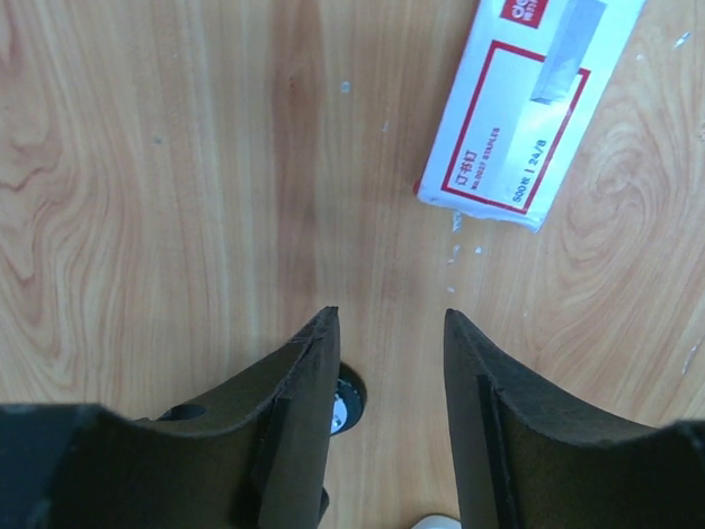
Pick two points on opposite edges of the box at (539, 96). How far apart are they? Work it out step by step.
Actual size ≈ 3.8 cm
Edge pixels: (459, 69), (592, 115)
Size in pixels = √((592 − 459)² + (115 − 69)²) = 141 px
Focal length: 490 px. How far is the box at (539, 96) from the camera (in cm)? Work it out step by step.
Depth = focal length × actual size ÷ size in pixels = 490 × 3.8 ÷ 141 = 13.2 cm
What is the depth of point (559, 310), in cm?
17.3
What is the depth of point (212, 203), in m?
0.166
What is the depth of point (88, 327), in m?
0.199
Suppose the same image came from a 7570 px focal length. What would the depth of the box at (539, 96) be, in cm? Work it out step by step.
Depth = focal length × actual size ÷ size in pixels = 7570 × 3.8 ÷ 141 = 204.0 cm
